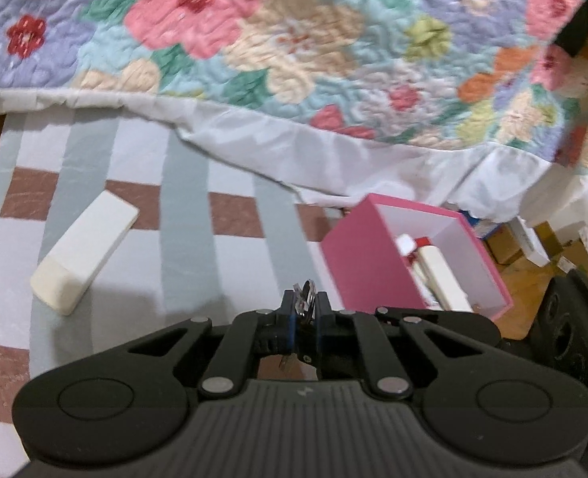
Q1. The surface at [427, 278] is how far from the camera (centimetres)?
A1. 45.8 centimetres

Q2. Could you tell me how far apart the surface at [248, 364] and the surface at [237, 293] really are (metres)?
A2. 0.251 metres

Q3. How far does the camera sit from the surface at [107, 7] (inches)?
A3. 7.7 inches

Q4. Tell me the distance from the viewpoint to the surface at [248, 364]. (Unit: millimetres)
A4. 72 millimetres

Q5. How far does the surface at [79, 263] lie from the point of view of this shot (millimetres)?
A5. 224 millimetres

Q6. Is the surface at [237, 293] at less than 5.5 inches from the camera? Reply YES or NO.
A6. NO

